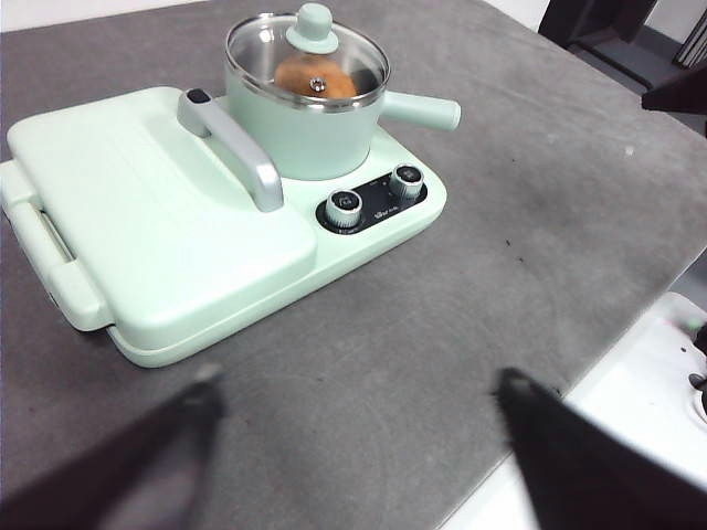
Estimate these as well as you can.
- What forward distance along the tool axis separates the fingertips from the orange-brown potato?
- 39.1 centimetres.
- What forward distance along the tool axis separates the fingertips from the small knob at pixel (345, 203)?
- 35.4 centimetres.
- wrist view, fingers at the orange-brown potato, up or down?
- Head up to aim at the orange-brown potato.
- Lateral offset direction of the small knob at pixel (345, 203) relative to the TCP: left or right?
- My answer: left.
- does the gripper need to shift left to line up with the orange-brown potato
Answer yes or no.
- Yes.
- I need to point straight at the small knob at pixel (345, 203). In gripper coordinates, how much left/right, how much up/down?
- Go 1.7 centimetres left and 3.9 centimetres down.
